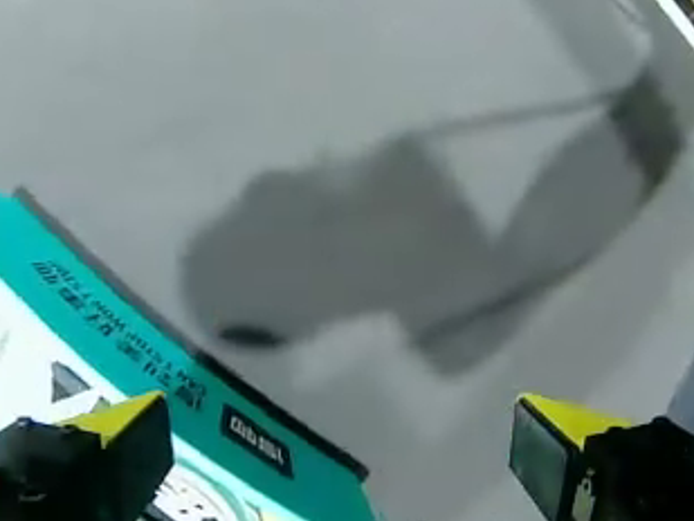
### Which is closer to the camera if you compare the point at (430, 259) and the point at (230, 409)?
Going with the point at (230, 409).

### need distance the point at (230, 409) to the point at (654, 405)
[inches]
Roughly 17.7 in in a straight line.

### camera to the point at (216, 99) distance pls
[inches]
It's 13.6 in away.

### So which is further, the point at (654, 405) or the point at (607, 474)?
The point at (654, 405) is deeper.

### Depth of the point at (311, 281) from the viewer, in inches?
It's roughly 14.3 in from the lens.

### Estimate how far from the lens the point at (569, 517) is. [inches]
Looks like 3.1 in.

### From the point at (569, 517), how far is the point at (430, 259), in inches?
Estimated: 12.1 in.

